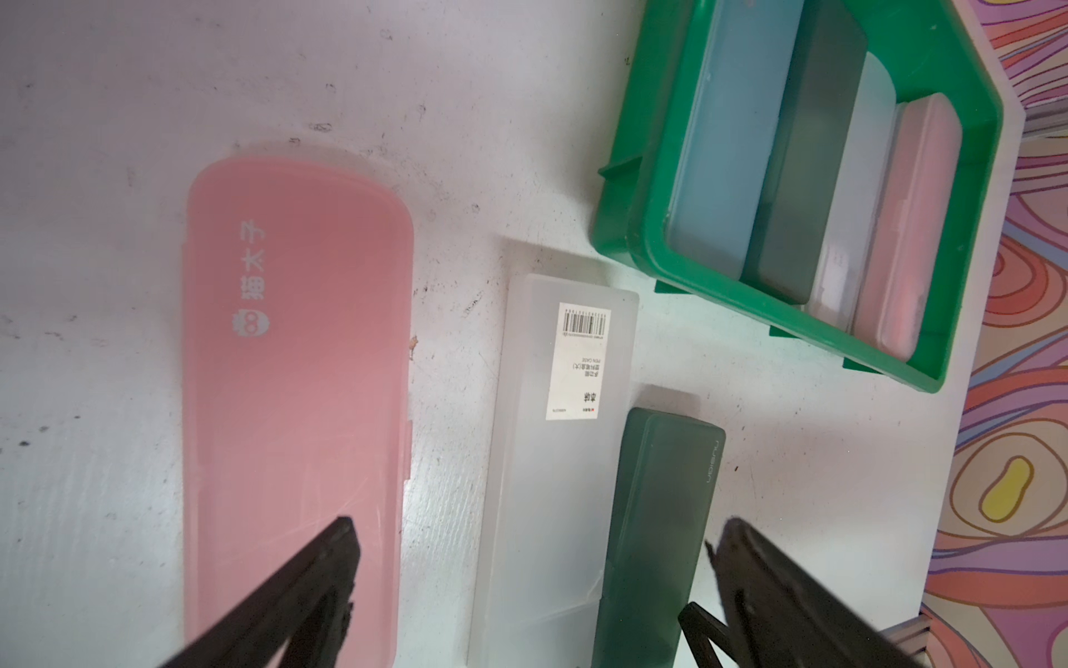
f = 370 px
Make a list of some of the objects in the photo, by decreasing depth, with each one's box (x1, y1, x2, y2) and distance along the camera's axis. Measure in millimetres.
1. pink pencil case: [853, 93, 962, 361]; 310 mm
2. green plastic basket: [591, 0, 1003, 392]; 285 mm
3. pink pencil case: [183, 157, 413, 668]; 140 mm

